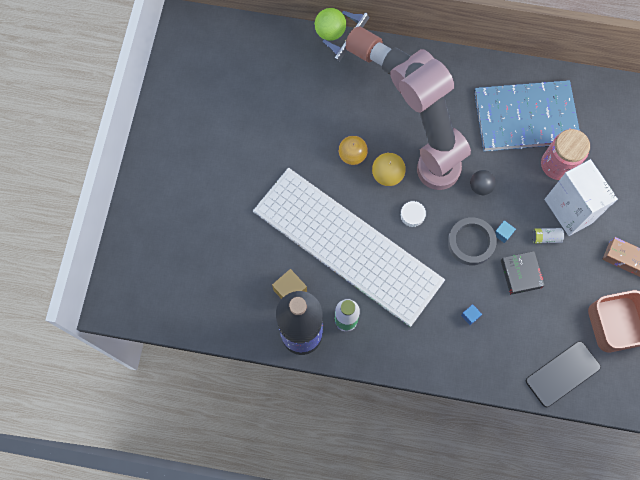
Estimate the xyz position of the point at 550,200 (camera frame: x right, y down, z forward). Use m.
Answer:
(0.514, -0.088, 1.815)

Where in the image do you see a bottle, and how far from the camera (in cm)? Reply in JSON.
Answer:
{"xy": [346, 315], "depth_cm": 163.9}

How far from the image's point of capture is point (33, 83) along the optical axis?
8.556 feet

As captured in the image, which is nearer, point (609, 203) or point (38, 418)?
point (609, 203)

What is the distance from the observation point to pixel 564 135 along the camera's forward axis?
1758 mm

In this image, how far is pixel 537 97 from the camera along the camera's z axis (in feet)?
6.21

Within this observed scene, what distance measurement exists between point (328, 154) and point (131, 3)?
1192 mm

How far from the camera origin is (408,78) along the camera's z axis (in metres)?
1.60

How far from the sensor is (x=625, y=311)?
5.796 ft

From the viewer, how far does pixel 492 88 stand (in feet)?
6.23

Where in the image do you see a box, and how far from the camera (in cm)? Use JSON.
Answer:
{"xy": [580, 197], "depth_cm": 167.4}

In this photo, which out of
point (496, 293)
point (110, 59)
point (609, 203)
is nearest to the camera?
point (609, 203)

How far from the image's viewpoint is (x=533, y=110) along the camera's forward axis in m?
1.88

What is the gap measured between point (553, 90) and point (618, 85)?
0.16m

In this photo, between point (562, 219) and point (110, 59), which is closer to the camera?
point (562, 219)

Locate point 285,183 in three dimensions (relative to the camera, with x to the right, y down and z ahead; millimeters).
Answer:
(-78, -128, 1836)

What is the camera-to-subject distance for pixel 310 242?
5.896 feet

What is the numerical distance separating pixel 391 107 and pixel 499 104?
250mm

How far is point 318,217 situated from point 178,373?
0.80m
